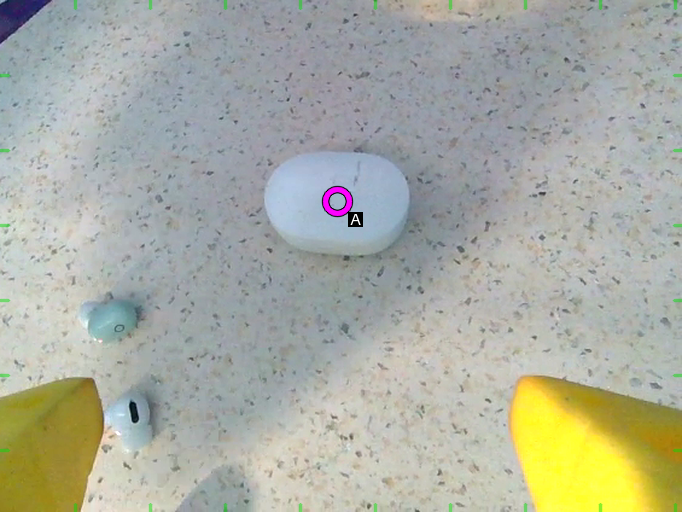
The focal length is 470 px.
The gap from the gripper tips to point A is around 10.6cm.
